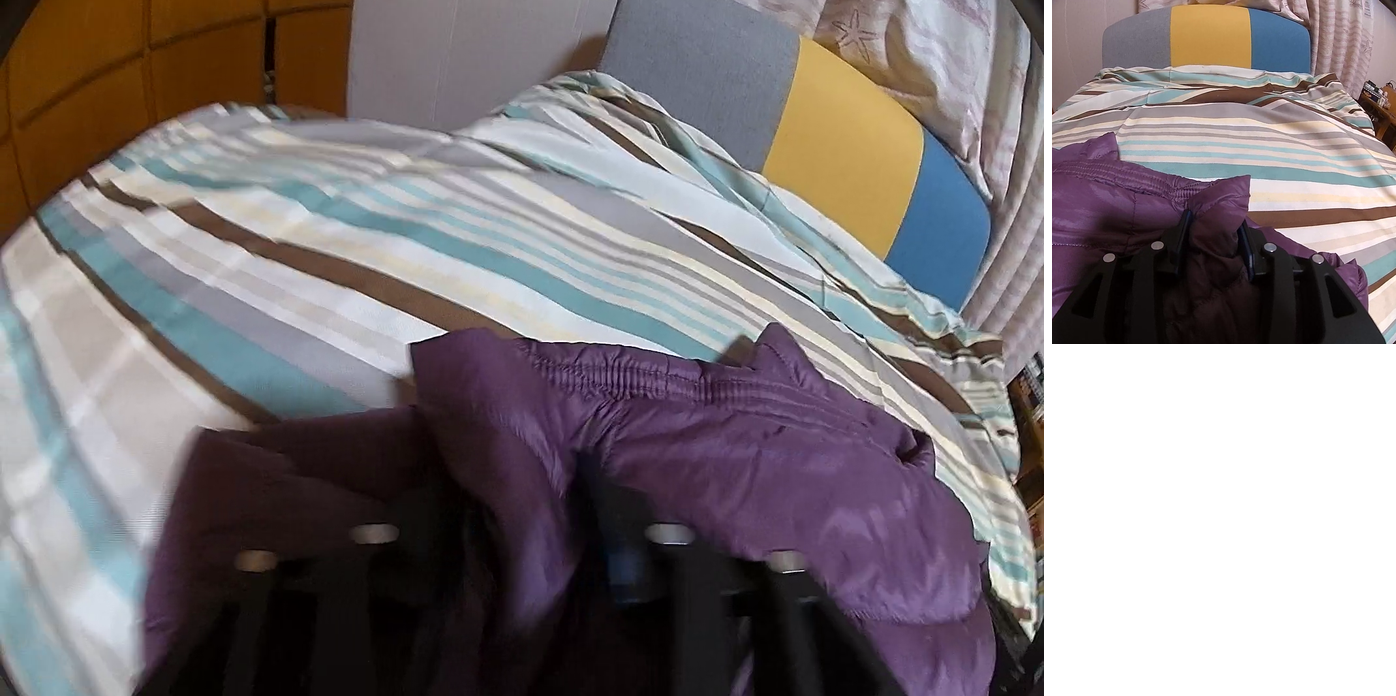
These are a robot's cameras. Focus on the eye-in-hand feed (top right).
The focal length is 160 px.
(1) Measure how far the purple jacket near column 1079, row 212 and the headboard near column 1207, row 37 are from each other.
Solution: approximately 0.81 m
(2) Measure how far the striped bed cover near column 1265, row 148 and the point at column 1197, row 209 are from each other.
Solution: approximately 0.11 m
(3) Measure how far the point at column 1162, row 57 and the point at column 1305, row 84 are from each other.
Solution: approximately 0.67 m
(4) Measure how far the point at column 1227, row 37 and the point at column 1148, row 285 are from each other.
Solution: approximately 0.86 m
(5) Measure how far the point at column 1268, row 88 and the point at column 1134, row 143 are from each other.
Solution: approximately 0.63 m
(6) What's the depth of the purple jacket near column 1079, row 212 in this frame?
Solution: approximately 0.09 m
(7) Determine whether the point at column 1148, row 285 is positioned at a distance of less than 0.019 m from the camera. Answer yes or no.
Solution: no
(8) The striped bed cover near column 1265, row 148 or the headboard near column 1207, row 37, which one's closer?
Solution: the striped bed cover
